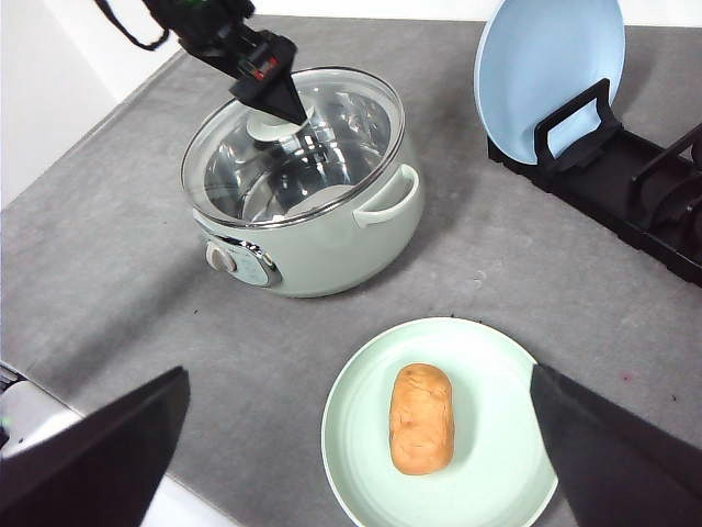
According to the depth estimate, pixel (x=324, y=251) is 47 centimeters from the camera.
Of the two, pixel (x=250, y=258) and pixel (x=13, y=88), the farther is pixel (x=13, y=88).
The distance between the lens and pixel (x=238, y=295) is 58 centimeters.
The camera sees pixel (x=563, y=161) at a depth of 56 centimeters.
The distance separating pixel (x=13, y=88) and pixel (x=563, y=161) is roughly 144 centimeters.
